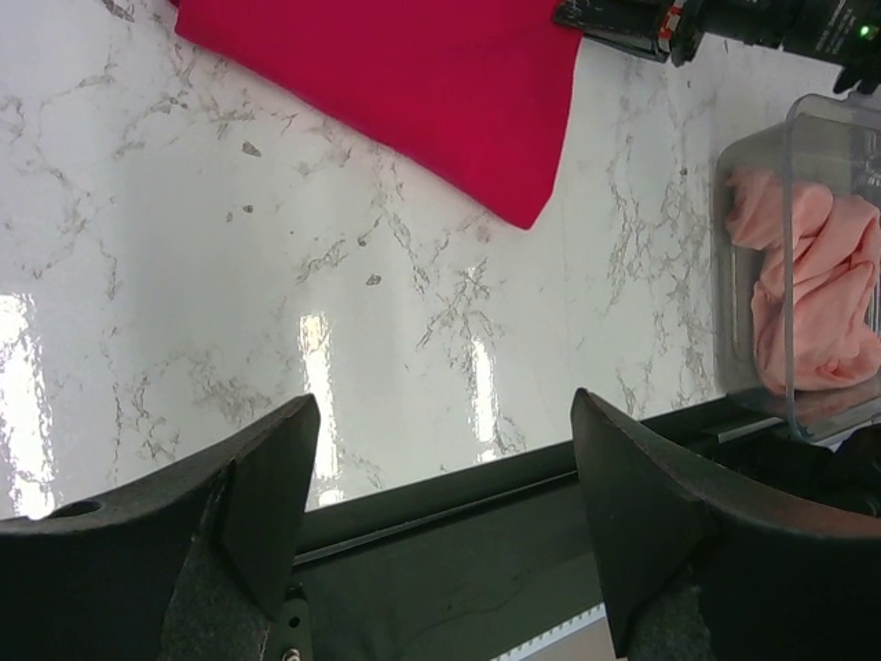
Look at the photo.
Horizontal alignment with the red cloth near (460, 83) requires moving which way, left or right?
Relative to the end effector, the red cloth falls on the right.
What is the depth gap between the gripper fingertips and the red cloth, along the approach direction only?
In the pointing direction, the distance still to close between the jaws and the red cloth is 10.9 inches.
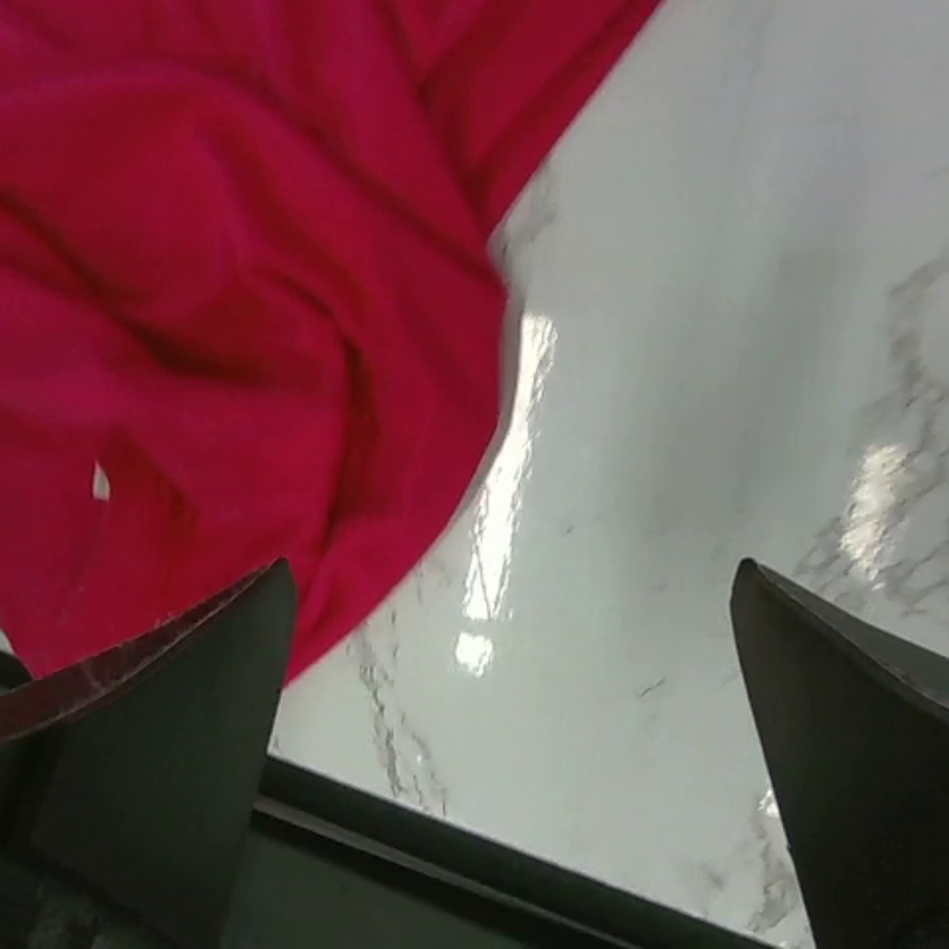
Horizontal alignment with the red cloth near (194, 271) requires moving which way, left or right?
Relative to the end effector, the red cloth falls on the left.
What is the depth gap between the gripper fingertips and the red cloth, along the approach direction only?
In the pointing direction, the distance still to close between the jaws and the red cloth is 6.3 inches.
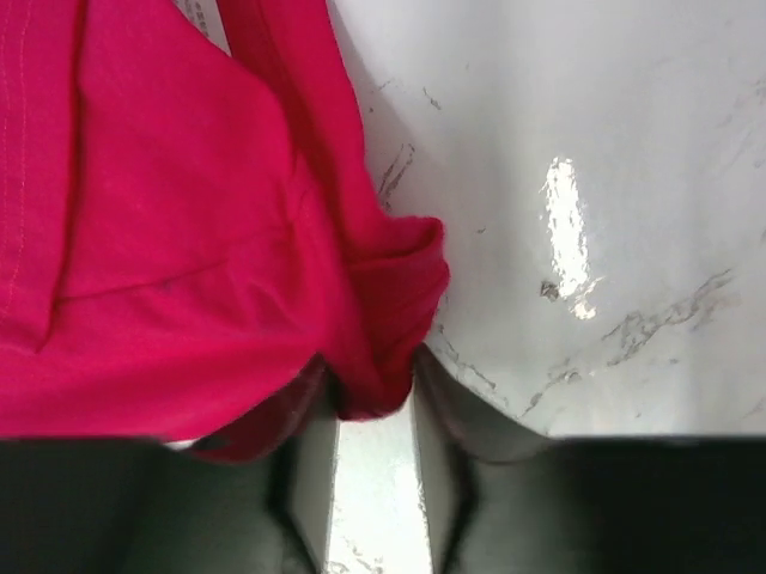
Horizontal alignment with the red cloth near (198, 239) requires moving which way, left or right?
Relative to the end effector, the red cloth falls on the left.
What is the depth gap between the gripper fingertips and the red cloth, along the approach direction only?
In the pointing direction, the distance still to close between the jaws and the red cloth is 1.0 inches.
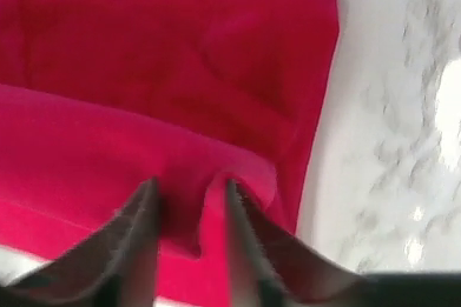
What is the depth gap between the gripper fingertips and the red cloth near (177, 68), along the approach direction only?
In the pointing direction, the distance still to close between the jaws and the red cloth is 4.5 inches.
